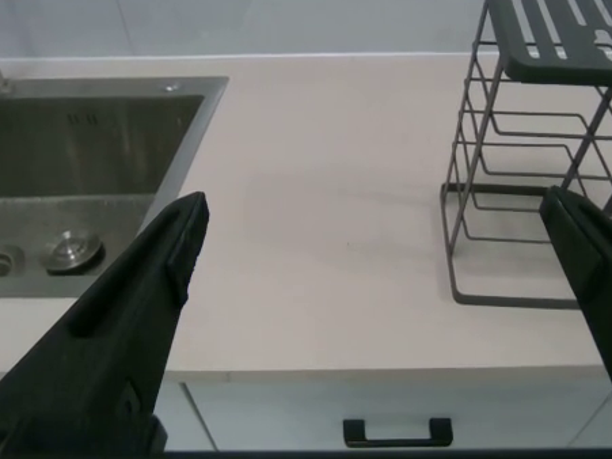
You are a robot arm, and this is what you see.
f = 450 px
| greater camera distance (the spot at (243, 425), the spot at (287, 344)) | The spot at (243, 425) |
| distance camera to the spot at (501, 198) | 45.0 cm |
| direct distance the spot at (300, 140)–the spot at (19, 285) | 32.5 cm |
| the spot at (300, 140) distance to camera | 55.5 cm |
